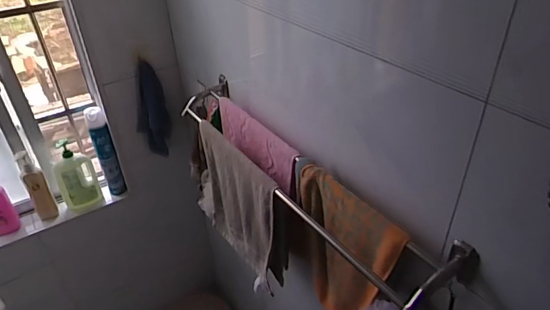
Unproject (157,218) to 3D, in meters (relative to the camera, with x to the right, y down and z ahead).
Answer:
(-0.542, 0.290, 1.902)

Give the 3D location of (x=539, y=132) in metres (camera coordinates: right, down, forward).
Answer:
(0.282, -0.024, 0.441)

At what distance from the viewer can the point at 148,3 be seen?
130.6 centimetres

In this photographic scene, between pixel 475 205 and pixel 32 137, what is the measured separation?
1375 mm

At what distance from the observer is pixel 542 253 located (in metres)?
0.52

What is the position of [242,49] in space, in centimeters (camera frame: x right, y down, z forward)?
(-8.0, -25.9, 101.3)

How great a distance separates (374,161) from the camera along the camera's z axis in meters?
0.72

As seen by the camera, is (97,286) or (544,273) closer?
(544,273)

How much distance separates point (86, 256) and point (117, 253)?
12.9 cm

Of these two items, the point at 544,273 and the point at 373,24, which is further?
the point at 373,24

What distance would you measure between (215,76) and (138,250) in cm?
109.4

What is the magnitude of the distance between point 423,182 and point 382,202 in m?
0.11

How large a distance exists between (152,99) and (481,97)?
107.8 cm

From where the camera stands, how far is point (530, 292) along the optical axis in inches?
21.78

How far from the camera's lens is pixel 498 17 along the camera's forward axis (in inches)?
18.57

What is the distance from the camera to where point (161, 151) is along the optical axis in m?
1.45

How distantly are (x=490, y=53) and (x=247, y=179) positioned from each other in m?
0.56

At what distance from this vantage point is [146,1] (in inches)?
51.32

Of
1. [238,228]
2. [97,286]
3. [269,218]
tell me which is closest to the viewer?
[269,218]

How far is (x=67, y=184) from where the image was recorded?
4.773 feet

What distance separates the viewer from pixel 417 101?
0.60 metres

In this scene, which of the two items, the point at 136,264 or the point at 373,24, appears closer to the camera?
the point at 373,24

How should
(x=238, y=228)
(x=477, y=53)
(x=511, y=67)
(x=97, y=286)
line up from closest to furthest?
(x=511, y=67), (x=477, y=53), (x=238, y=228), (x=97, y=286)
